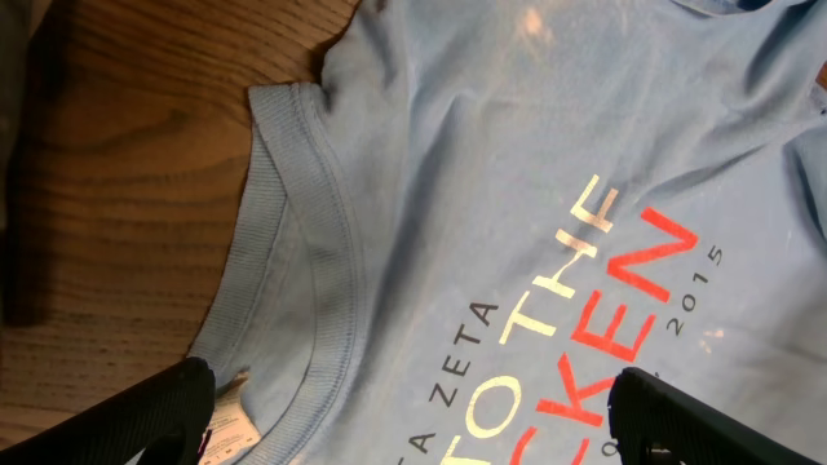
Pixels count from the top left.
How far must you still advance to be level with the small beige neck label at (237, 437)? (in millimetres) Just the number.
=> 49
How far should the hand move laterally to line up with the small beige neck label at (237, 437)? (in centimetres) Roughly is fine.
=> left: 7
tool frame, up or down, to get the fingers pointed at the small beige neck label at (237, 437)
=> down
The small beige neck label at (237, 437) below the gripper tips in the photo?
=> yes
